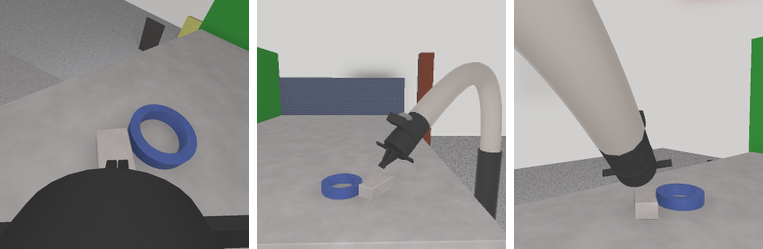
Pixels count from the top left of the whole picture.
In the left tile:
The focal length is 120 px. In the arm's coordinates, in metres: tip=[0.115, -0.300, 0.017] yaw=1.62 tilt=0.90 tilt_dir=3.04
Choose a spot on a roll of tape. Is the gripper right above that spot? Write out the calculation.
Roll of tape: pixel (176, 126)
Spot straight below the gripper: (113, 172)
Gap right in the picture ≈ 0.110 m
Gap up in the picture ≈ 0.085 m
Picture right, in the arm's axes = (cos(yaw), sin(yaw)) = (cos(1.62), sin(1.62)) = (-0.049, 0.999)
Picture up, in the arm's axes = (-sin(yaw), cos(yaw)) = (-0.999, -0.049)
Move = gap right × picture right + gap up × picture up = 0.110 × (-0.049, 0.999) + 0.085 × (-0.999, -0.049) = (-0.090, 0.106) m
New position = tip + move = (0.115, -0.300) + (-0.090, 0.106) = (0.025, -0.194) m
Length of the move = √((-0.090)² + 0.106²) = 0.139 m
Lined up (within 0.02 m)? 0.139 ≥ 0.02, so no
